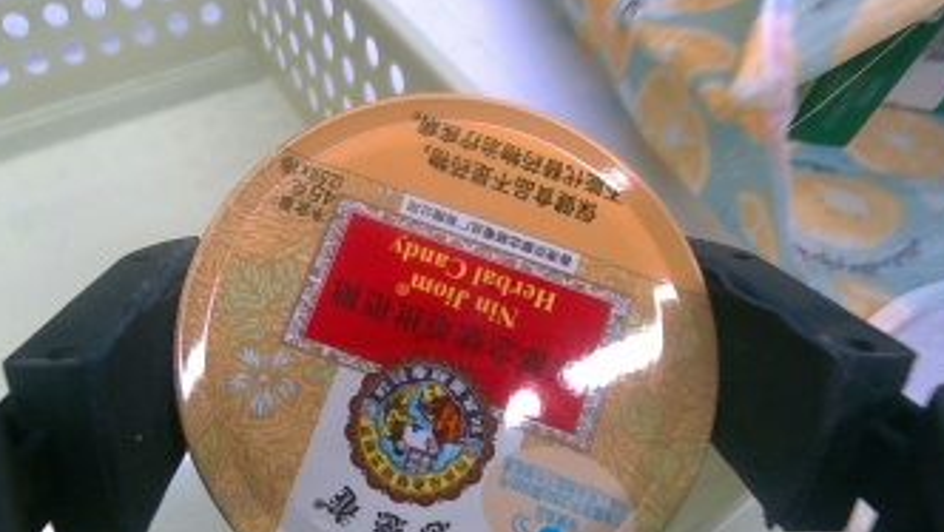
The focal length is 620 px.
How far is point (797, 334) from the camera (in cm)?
7.1
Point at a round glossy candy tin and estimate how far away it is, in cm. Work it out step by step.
Position in the image: (447, 365)
Edges: (177, 364), (715, 364)
Size in pixels = 715 − 177 = 538 px
Physical size ≈ 6.3 cm
Depth = focal length × physical size / size in pixels = 620 × 6.3 / 538 = 7.3 cm
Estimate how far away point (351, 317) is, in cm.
7.1
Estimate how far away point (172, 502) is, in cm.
17.9
